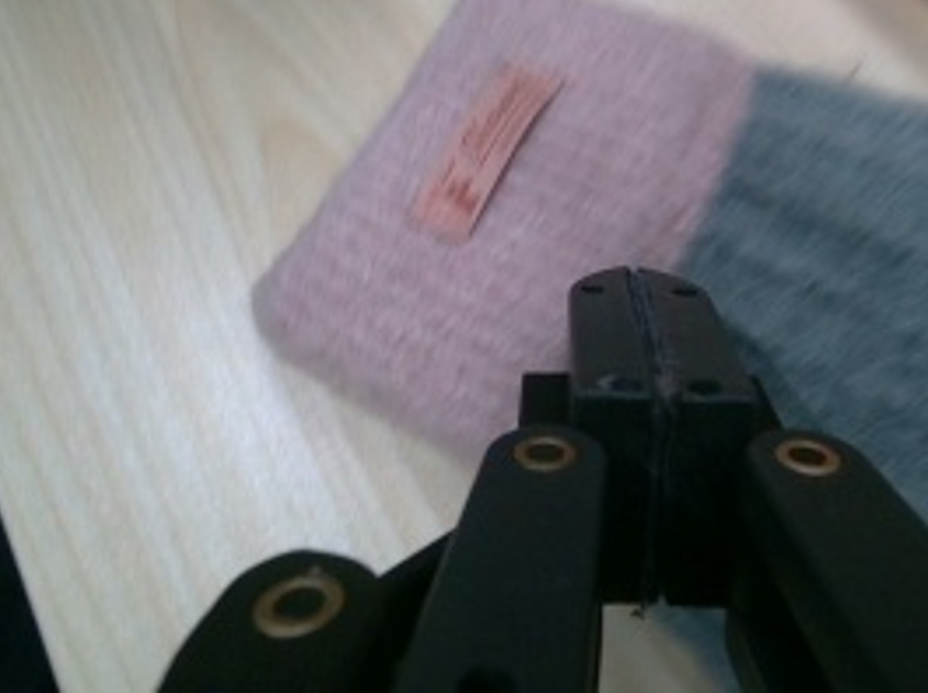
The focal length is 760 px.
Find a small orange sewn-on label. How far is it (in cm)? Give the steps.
Location: (456, 194)
Edges: (435, 228), (532, 70)
Size in the image = sqrt((532 - 435)**2 + (228 - 70)**2) = 185 px
True size ~ 3.6 cm
Depth = focal length * true size / size in the image = 760 * 3.6 / 185 = 14.8 cm
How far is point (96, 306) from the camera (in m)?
0.14
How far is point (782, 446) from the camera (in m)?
0.07
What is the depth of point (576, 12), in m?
0.15
